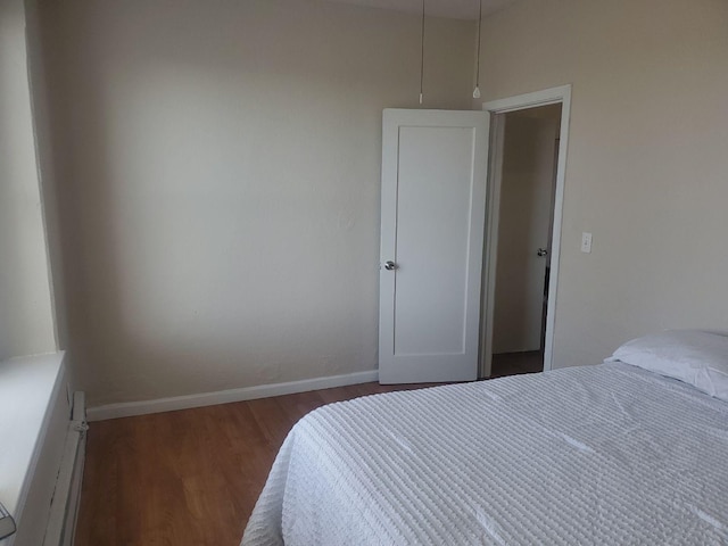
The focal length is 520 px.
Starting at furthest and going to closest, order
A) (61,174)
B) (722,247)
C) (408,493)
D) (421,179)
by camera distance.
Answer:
(421,179) → (61,174) → (722,247) → (408,493)

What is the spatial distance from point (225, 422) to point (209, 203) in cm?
137

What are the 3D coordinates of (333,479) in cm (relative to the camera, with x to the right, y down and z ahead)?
(-9, 59, 147)

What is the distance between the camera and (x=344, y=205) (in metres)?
3.61

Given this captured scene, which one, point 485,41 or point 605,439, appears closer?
point 605,439

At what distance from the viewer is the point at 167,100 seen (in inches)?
120

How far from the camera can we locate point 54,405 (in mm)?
2004

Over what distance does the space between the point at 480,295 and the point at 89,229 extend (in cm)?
266

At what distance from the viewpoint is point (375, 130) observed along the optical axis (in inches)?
143

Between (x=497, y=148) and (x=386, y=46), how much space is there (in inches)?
42.5

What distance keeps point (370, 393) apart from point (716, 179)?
2422 mm

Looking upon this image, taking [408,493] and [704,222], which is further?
[704,222]

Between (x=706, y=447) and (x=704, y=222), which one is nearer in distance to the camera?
(x=706, y=447)

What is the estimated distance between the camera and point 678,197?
2416mm

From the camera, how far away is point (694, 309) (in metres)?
2.37

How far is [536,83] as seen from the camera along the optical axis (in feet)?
10.6

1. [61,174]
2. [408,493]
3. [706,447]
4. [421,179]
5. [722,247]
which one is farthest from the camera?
[421,179]

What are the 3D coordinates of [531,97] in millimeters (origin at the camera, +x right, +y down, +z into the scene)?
(1062, -1113, 3262)

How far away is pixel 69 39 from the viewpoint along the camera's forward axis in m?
2.80

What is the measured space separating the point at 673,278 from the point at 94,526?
2862 mm

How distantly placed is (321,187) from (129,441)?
6.42 ft

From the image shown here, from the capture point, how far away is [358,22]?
11.4 feet

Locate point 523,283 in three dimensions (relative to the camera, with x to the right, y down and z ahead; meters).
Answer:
(1.41, 0.10, 4.55)
